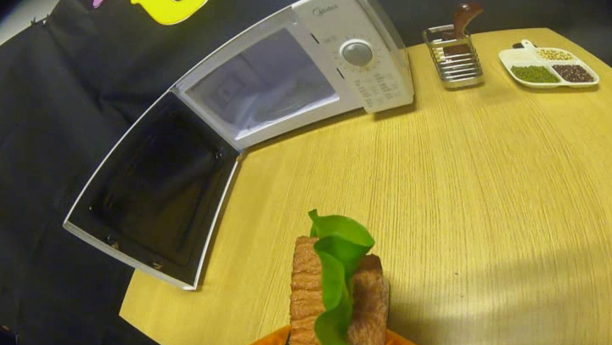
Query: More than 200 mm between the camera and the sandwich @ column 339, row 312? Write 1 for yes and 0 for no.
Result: 0
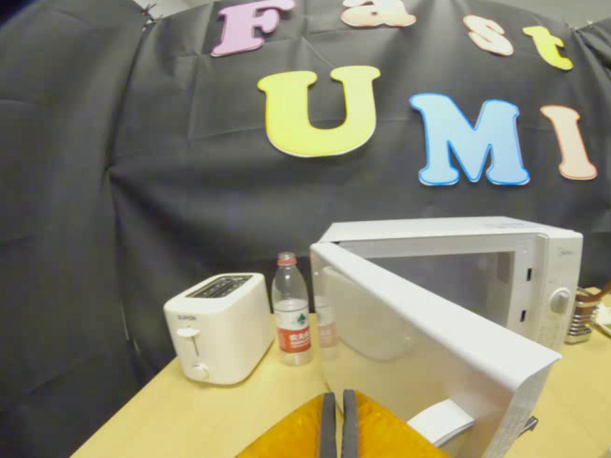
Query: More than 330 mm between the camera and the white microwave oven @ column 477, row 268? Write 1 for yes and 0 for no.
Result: 1
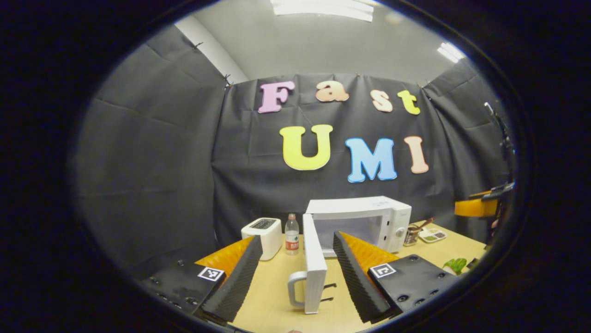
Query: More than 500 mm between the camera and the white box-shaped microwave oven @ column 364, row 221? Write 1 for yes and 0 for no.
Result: 1
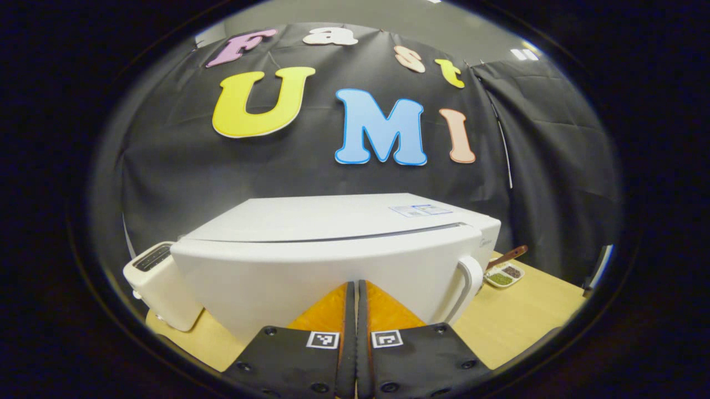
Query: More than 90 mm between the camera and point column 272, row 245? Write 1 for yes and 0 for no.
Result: 1
